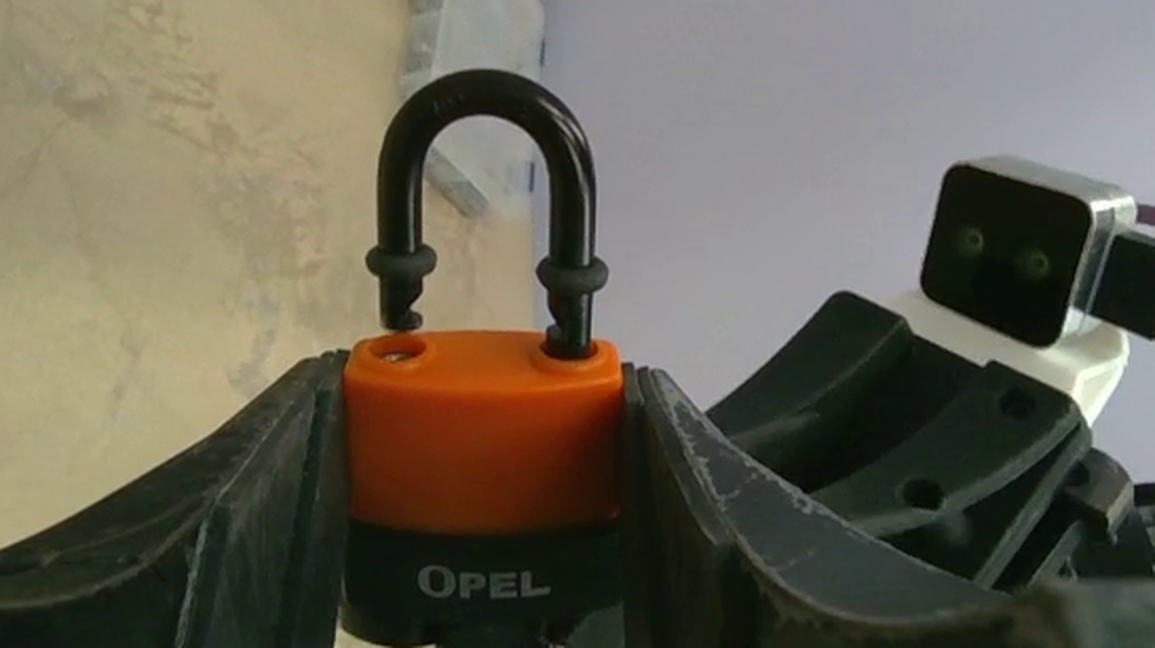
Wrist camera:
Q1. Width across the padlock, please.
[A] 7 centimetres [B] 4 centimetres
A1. B

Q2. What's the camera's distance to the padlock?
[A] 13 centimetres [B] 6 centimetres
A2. A

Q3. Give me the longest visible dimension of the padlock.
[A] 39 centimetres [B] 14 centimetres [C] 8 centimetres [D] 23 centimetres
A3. C

